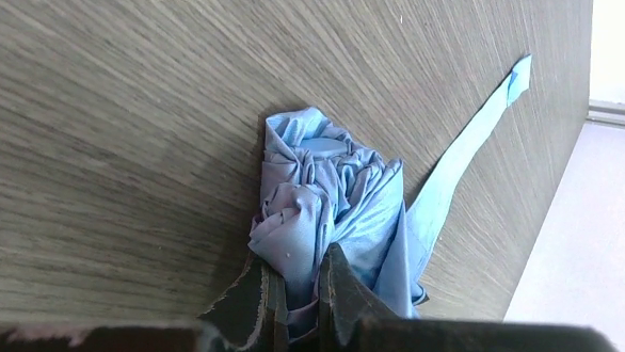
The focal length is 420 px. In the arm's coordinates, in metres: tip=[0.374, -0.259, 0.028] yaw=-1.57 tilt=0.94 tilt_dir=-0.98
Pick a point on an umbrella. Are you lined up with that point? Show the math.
Umbrella: at (325, 203)
Going straight down, the gripper lands at: (263, 239)
Error right in the image ≈ -0.002 m
Error up in the image ≈ 0.025 m
Image right, in the arm's axes = (cos(yaw), sin(yaw)) = (cos(-1.57), sin(-1.57)) = (0.001, -1.000)
Image up, in the arm's axes = (-sin(yaw), cos(yaw)) = (1.000, 0.001)
Move = error right × image right + error up × image up = -0.002 × (0.001, -1.000) + 0.025 × (1.000, 0.001) = (0.025, 0.002) m
Goal = tip + move = (0.374, -0.259) + (0.025, 0.002) = (0.399, -0.257) m
Distance to move = √(0.025² + 0.002²) = 0.025 m
Lined up (within 0.02 m)? 0.025 ≥ 0.02, so no
